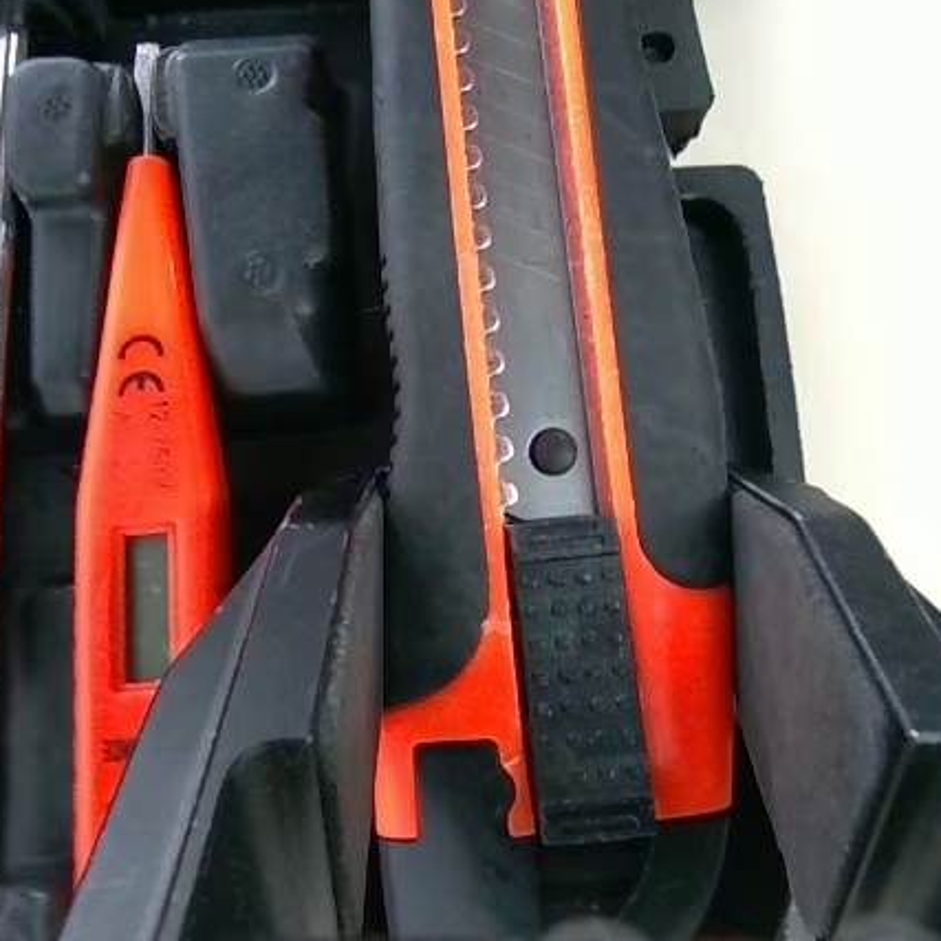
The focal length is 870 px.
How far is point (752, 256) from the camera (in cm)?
10.1
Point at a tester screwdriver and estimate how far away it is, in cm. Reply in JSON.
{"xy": [150, 470], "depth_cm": 10.2}
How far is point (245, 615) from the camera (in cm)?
7.4
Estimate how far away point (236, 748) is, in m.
0.061
